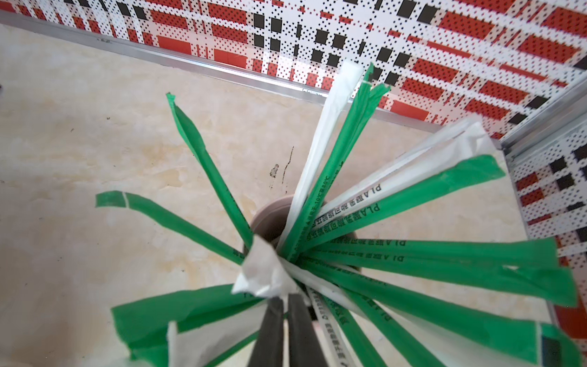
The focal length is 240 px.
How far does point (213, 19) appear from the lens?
1.338 feet

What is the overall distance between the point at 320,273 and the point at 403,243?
67 millimetres

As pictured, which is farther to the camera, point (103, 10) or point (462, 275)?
point (103, 10)

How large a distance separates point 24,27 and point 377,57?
0.65 meters

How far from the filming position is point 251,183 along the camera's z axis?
0.33 m

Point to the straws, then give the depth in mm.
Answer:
(418, 263), 139 mm

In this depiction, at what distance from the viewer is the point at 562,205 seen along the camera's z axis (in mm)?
380

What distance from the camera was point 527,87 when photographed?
382 millimetres

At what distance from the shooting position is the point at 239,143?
35.8cm

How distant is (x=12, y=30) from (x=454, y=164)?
69.7 centimetres

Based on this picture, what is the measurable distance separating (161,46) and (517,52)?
605 mm

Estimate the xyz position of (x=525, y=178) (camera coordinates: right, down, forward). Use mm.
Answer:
(417, -8, 443)

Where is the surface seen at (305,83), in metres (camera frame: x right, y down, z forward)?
(0.022, -0.183, 0.461)

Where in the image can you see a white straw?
[261,270]

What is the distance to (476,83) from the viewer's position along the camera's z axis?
0.40 meters

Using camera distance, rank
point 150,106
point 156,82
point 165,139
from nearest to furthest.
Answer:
point 165,139 → point 150,106 → point 156,82

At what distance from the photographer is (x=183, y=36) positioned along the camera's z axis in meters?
0.44

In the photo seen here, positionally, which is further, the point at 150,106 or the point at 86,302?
the point at 150,106

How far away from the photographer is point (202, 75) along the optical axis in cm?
41.5
